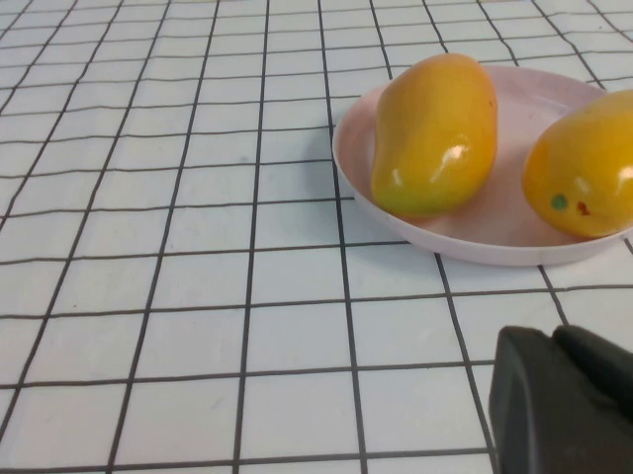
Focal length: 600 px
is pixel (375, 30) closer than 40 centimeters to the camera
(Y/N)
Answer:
N
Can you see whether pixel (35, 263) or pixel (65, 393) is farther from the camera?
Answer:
pixel (35, 263)
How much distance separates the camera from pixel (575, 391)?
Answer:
8.6 centimeters
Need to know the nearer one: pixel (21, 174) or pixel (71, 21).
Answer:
pixel (21, 174)
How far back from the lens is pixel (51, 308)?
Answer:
29.3 centimeters
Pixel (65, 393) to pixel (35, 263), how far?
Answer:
9.1 centimeters
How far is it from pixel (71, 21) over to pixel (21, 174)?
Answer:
24.7 centimeters
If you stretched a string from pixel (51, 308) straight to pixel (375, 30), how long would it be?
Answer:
36.3 centimeters
